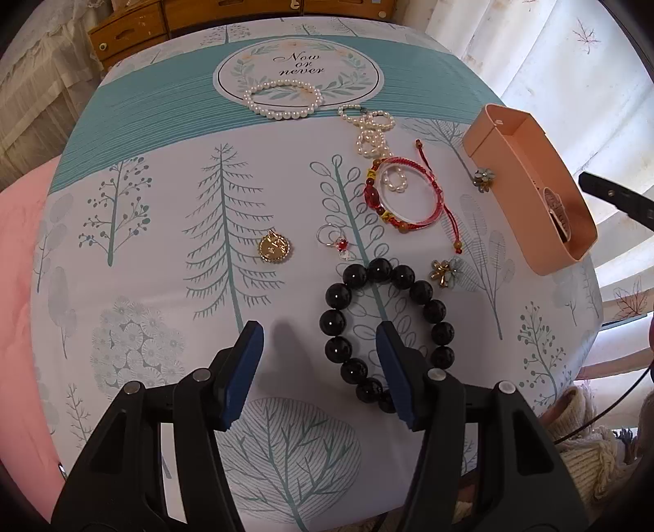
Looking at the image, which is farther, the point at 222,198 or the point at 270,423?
the point at 222,198

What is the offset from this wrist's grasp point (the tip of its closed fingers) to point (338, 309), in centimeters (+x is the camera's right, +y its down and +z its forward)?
(1.0, -0.5, 1.0)

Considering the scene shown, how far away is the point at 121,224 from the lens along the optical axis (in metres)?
0.152

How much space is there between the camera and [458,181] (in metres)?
0.194

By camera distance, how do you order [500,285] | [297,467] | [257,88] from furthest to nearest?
[257,88] → [500,285] → [297,467]

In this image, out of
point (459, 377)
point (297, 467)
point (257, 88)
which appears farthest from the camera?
point (257, 88)

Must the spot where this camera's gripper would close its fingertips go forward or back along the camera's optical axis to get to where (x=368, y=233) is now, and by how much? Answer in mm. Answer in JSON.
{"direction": "forward", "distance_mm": 37}

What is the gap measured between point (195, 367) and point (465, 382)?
17.8 centimetres

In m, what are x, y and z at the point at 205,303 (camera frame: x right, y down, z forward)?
(-0.071, 0.029, 0.141)

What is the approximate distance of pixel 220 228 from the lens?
0.159m

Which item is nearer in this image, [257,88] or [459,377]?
[459,377]

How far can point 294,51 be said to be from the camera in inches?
9.85

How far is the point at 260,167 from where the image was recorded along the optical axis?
0.582ft

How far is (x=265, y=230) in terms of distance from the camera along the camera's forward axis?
6.34 inches

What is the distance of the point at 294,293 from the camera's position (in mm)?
149

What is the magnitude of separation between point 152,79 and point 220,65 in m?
0.105

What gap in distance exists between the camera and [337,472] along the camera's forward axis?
0.369 ft

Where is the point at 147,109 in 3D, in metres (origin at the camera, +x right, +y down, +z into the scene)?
(-0.198, -0.169, 0.198)

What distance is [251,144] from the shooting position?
0.607ft

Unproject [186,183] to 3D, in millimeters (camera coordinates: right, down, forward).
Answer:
(-103, -57, 168)

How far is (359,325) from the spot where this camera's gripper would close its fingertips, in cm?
2.9

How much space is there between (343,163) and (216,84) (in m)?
0.183

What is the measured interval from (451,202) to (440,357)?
124mm

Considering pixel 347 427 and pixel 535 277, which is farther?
pixel 535 277

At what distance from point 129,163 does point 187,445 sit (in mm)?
236

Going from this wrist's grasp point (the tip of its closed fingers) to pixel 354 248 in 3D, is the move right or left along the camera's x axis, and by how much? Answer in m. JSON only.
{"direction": "right", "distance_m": 0.022}

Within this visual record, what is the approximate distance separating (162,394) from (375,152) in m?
0.203
